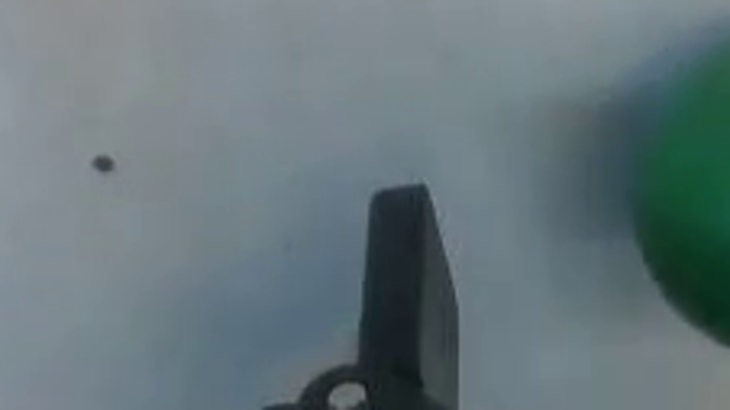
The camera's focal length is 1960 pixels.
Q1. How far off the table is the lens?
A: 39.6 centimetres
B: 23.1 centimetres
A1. B: 23.1 centimetres

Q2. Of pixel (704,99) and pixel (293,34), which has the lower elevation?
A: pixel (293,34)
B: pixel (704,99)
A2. A: pixel (293,34)

